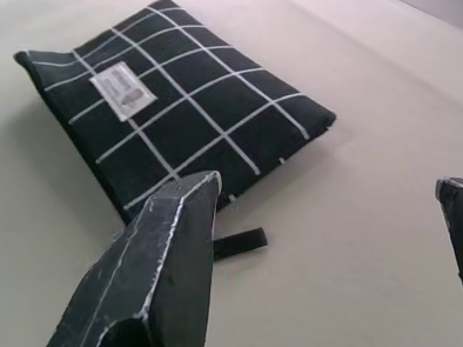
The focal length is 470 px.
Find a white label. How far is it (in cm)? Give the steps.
Location: (123, 91)
Opposite edges: (106, 102), (138, 78)
Apparent size = sqrt((138 - 106)**2 + (102 - 78)**2) = 40 px
Actual size ~ 2.4 cm
Depth = focal length * actual size / apparent size = 470 * 2.4 / 40 = 28.2 cm
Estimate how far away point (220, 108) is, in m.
0.259
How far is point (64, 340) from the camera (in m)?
0.057
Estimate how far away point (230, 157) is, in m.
0.240
